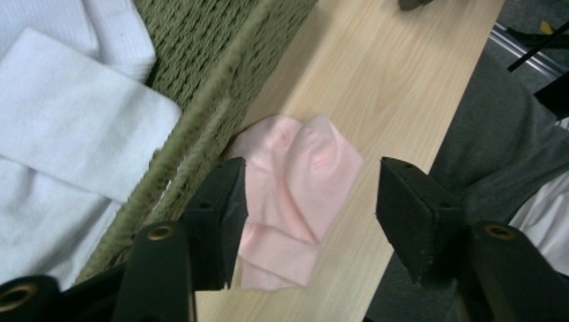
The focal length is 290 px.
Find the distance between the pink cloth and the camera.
8.5 inches or so.
